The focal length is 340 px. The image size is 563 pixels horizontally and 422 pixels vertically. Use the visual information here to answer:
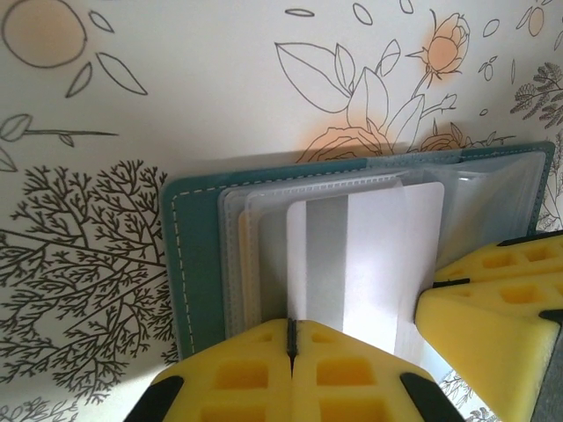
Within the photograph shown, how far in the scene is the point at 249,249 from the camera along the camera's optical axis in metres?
0.082

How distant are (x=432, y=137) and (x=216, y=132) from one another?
7.4 centimetres

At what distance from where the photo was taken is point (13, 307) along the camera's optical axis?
0.070 metres

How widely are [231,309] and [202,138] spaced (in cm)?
4.4

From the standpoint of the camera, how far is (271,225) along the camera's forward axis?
0.083 metres

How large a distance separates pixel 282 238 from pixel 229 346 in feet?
0.091

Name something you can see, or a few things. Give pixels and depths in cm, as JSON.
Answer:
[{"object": "white card", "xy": [378, 255], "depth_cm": 10.3}]

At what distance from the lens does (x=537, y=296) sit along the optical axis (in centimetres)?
9.3

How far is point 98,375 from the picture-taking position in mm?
83

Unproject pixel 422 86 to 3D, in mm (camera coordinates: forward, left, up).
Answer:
(106, -43, 39)

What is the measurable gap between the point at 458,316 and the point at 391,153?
5.3cm

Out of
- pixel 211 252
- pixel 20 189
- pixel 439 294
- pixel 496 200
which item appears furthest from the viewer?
pixel 496 200

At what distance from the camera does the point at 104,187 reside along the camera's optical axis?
0.234ft

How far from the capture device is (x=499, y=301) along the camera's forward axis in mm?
95

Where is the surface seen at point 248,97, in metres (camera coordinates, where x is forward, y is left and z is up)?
(0.080, 0.008, 0.027)

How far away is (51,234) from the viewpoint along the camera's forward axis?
0.069m

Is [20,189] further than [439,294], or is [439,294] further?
[439,294]

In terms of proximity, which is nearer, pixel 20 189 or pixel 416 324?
pixel 20 189
